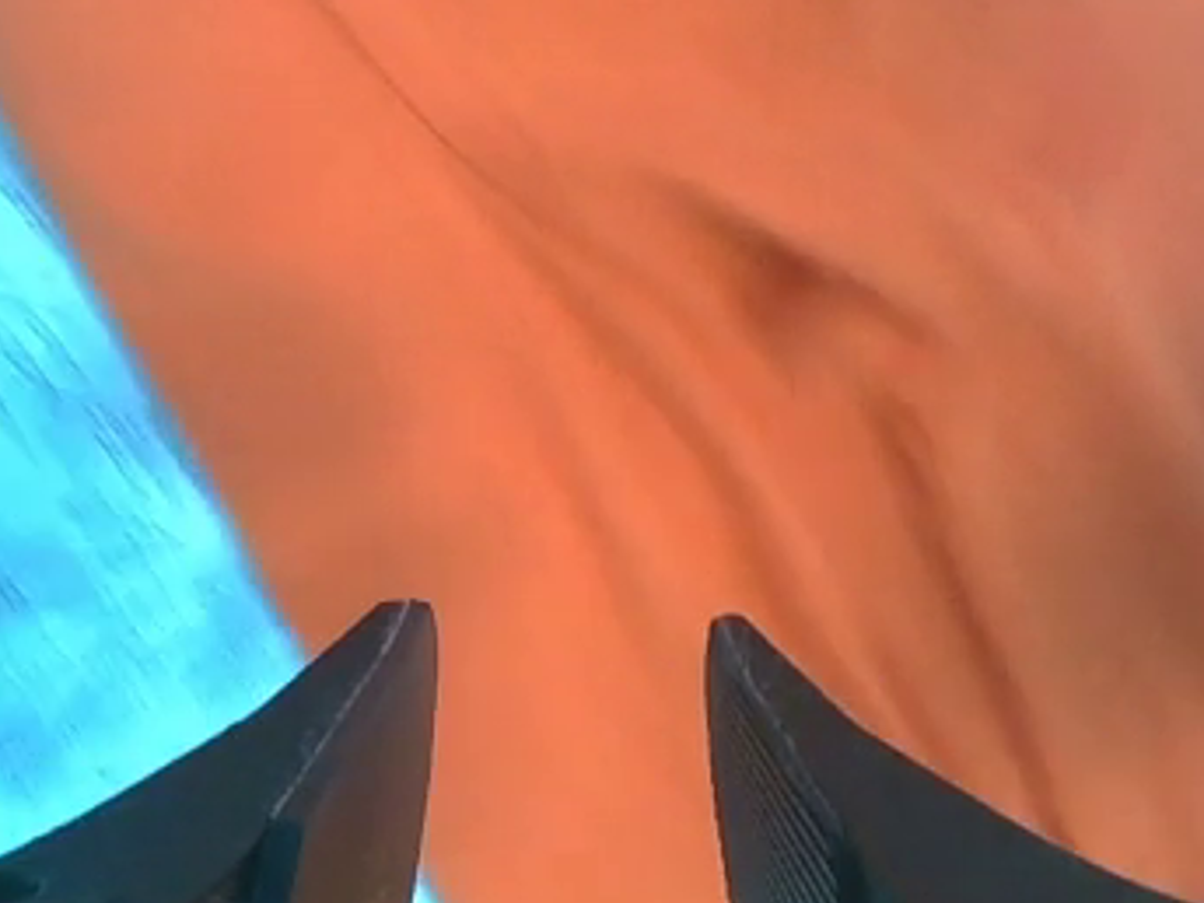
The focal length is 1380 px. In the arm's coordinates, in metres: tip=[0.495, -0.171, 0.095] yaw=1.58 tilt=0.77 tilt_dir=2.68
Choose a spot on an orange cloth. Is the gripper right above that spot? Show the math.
Orange cloth: at (670, 211)
Where the gripper would land: (373, 493)
Error right in the picture ≈ 0.050 m
Error up in the picture ≈ 0.043 m
Picture right, in the arm's axes = (cos(yaw), sin(yaw)) = (cos(1.58), sin(1.58)) = (-0.009, 1.000)
Picture up, in the arm's axes = (-sin(yaw), cos(yaw)) = (-1.000, -0.009)
Move = error right × picture right + error up × picture up = 0.050 × (-0.009, 1.000) + 0.043 × (-1.000, -0.009) = (-0.043, 0.050) m
Goal = tip + move = (0.495, -0.171) + (-0.043, 0.050) = (0.452, -0.121) m
Length of the move = √((-0.043)² + 0.050²) = 0.066 m
Lined up (within 0.02 m)? 0.066 ≥ 0.02, so no
